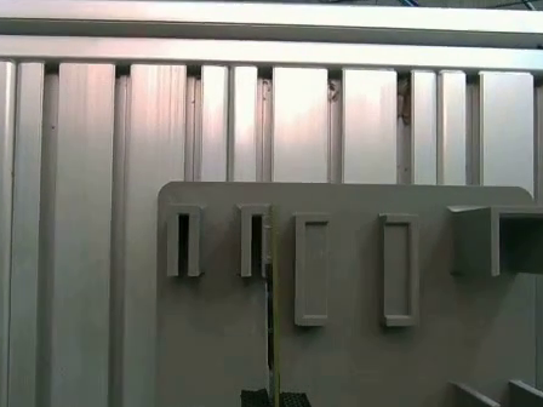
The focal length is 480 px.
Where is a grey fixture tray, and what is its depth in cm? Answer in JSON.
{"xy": [406, 299], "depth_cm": 24.9}
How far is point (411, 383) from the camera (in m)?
0.257
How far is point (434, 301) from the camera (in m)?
0.259
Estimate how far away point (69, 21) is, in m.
0.264
